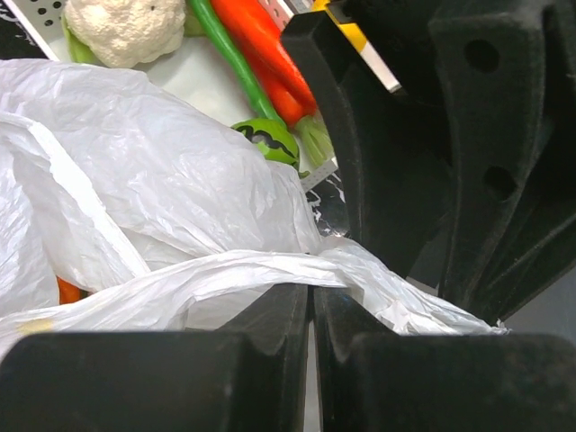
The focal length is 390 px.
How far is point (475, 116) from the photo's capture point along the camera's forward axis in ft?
0.289

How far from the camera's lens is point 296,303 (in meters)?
0.097

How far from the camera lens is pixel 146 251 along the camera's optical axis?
6.71 inches

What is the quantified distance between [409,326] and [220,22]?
0.382 metres

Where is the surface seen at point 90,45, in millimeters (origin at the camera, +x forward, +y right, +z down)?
(367, -180, -156)

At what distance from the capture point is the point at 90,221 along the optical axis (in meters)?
0.171

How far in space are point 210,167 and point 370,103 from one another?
83 mm

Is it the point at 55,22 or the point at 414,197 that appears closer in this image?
the point at 414,197

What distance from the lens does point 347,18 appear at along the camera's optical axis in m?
0.119

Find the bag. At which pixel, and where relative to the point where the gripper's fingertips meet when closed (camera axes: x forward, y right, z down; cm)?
(130, 172), offset (3.6, -8.1, -3.9)

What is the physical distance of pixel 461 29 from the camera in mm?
75

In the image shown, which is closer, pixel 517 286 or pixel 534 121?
pixel 534 121

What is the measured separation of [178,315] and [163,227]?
56 millimetres

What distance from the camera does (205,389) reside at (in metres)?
0.031

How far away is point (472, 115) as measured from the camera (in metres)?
0.088

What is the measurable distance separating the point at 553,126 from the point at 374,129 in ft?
0.185

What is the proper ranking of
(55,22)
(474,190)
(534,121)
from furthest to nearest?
1. (55,22)
2. (474,190)
3. (534,121)

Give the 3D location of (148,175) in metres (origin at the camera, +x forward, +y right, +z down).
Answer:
(0.184, -0.064, -0.019)
